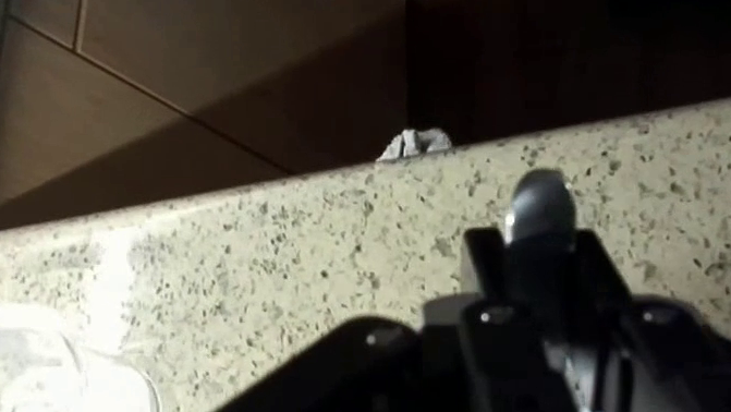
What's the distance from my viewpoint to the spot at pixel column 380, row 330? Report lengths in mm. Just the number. 123
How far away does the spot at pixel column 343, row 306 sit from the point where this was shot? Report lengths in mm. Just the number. 340
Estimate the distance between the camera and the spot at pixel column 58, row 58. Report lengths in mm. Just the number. 631
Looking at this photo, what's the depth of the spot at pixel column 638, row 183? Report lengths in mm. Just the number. 296
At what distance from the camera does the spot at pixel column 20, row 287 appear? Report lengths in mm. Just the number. 439
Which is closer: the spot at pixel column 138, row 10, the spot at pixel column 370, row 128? spot at pixel column 138, row 10
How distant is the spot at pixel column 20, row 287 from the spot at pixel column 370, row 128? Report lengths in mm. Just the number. 729
